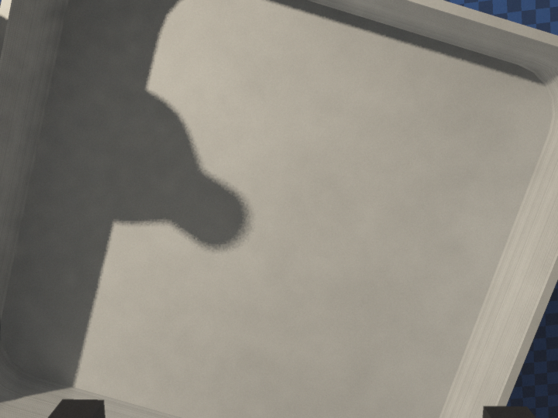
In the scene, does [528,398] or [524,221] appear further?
[528,398]

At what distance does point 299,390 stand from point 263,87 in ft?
0.645

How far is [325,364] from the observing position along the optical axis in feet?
1.063

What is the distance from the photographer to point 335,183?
30.4cm

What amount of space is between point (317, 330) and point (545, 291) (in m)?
0.135

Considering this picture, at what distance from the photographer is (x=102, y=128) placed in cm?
30.2

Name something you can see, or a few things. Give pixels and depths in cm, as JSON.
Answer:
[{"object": "bin", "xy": [273, 207], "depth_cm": 30.8}]

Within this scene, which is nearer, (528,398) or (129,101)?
(129,101)

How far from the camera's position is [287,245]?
0.312 metres

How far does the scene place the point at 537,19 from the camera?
0.289 m

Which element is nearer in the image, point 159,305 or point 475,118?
point 475,118

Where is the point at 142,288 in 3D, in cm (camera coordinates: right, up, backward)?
(-8.7, -5.1, -31.8)

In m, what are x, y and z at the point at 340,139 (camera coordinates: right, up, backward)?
(0.037, 0.042, -0.300)

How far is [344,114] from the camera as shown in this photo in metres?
0.297

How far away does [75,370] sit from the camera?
0.329 m

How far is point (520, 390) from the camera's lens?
327 millimetres

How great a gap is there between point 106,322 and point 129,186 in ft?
0.301

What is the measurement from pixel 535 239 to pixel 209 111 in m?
0.201
